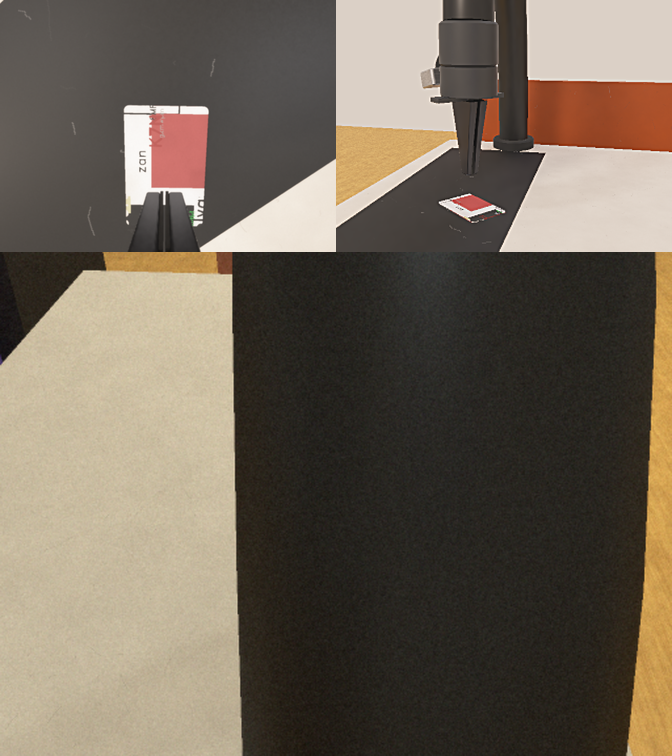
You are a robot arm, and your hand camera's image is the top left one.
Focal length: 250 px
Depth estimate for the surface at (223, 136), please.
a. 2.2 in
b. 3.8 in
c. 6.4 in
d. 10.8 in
c. 6.4 in

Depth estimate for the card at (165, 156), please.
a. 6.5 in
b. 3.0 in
a. 6.5 in

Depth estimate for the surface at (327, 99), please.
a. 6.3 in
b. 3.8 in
a. 6.3 in

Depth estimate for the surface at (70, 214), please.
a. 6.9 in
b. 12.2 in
a. 6.9 in

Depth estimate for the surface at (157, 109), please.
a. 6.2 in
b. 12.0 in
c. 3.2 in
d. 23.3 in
a. 6.2 in

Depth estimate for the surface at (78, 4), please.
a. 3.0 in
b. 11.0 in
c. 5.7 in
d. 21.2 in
c. 5.7 in

